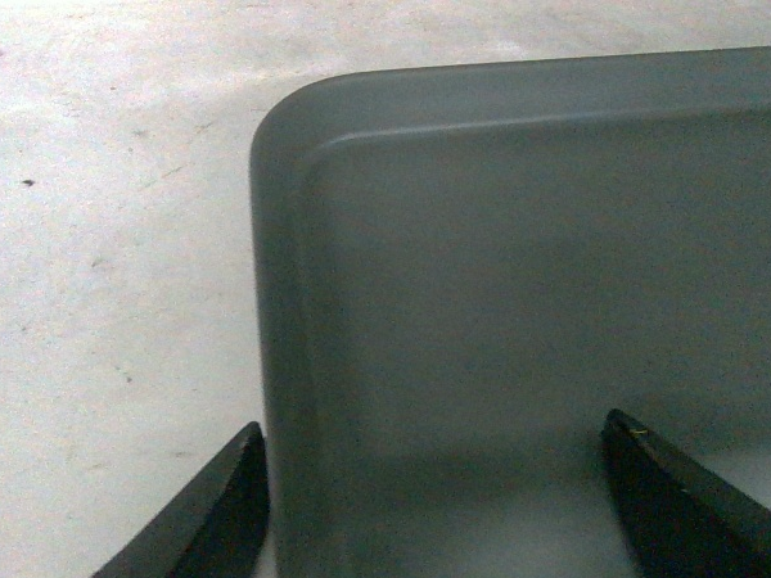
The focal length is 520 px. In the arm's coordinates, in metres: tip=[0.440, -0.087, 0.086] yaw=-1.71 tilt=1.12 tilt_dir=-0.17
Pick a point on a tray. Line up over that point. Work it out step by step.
Tray: pixel (508, 253)
Spot straight below the gripper: (426, 442)
Error right in the image ≈ 0.026 m
Error up in the image ≈ 0.053 m
Image right, in the arm's axes = (cos(yaw), sin(yaw)) = (cos(-1.71), sin(-1.71)) = (-0.139, -0.990)
Image up, in the arm's axes = (-sin(yaw), cos(yaw)) = (0.990, -0.139)
Move = error right × image right + error up × image up = 0.026 × (-0.139, -0.990) + 0.053 × (0.990, -0.139) = (0.049, -0.033) m
Goal = tip + move = (0.440, -0.087) + (0.049, -0.033) = (0.489, -0.120) m
Distance to move = √(0.049² + (-0.033)²) = 0.059 m
Lined up before moving (within 0.02 m)? 0.059 ≥ 0.02, so no
